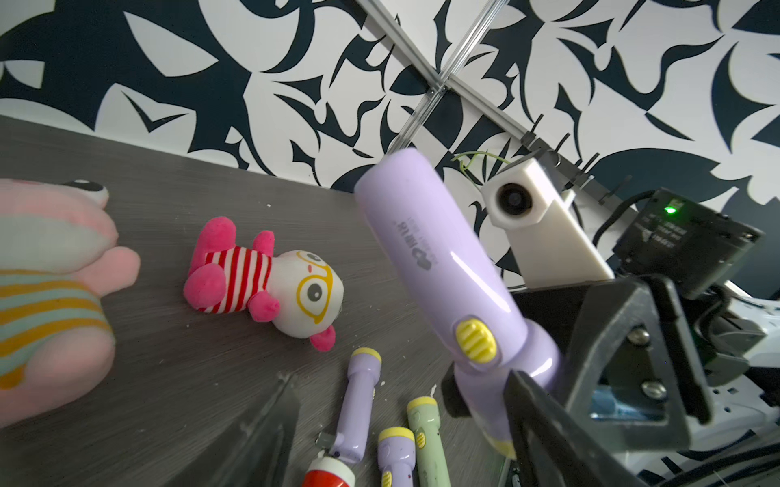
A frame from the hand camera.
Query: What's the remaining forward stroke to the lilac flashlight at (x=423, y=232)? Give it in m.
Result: Around 0.029 meters
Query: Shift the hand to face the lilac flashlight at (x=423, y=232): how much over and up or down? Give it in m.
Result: Right: 0.010 meters; up: 0.043 meters
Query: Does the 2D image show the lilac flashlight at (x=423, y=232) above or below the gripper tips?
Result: Above
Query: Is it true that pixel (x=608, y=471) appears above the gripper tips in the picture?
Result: No
